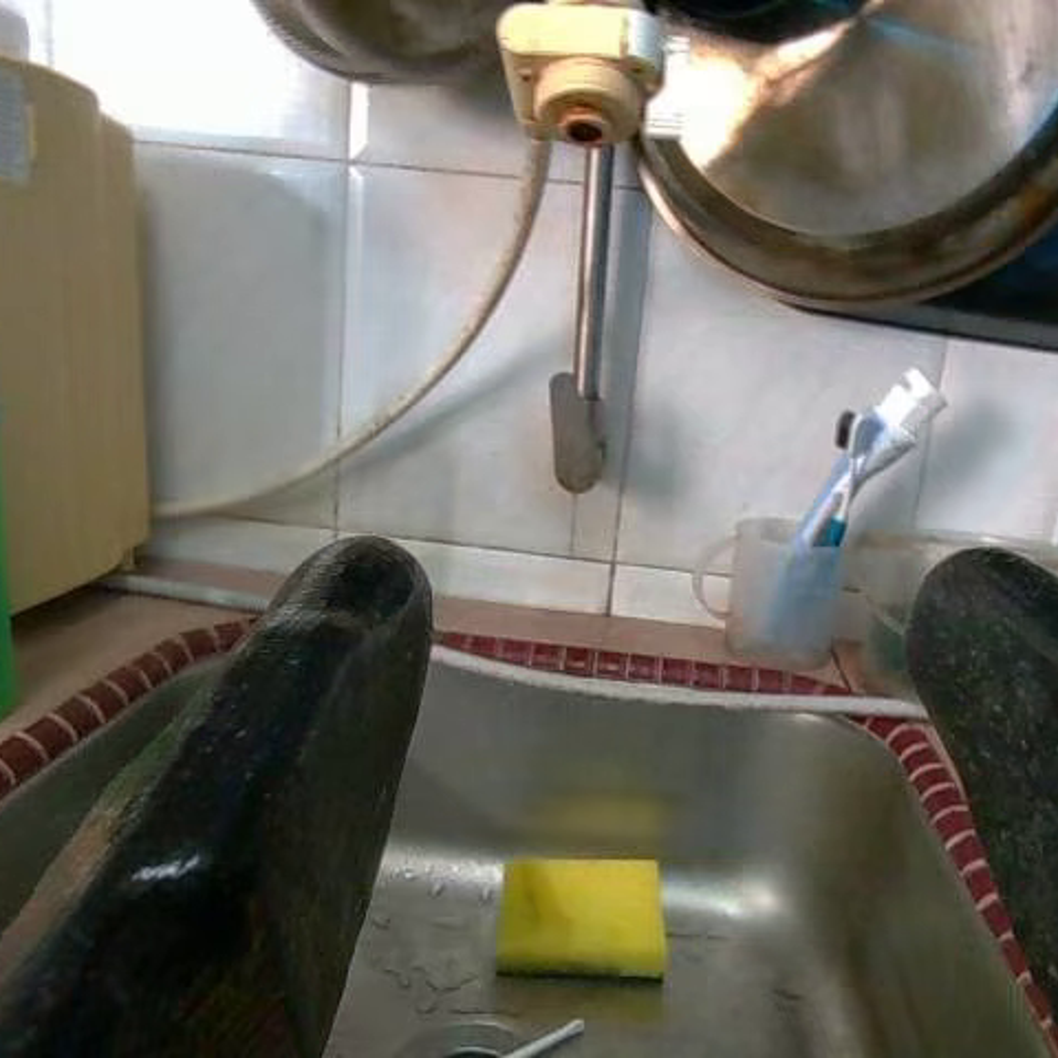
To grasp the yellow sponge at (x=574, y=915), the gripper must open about 62 millimeters.
